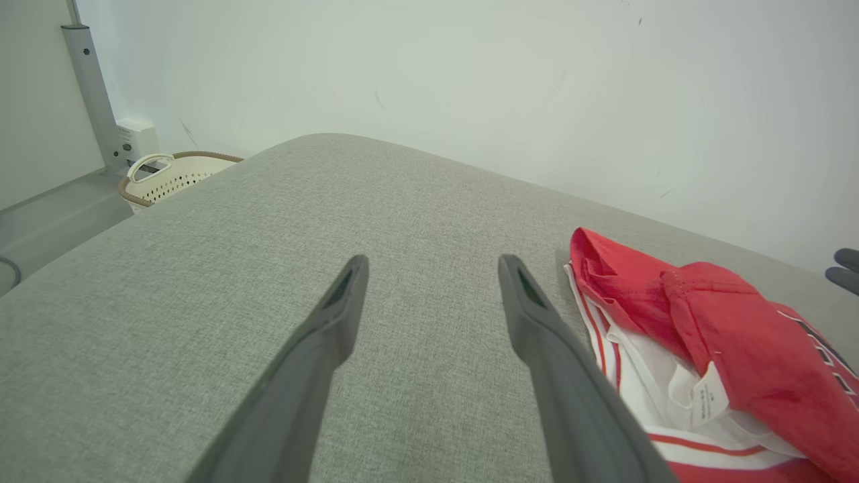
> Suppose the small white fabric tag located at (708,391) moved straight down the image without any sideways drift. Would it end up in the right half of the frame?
yes
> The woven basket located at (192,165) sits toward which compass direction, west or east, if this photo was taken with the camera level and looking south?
east
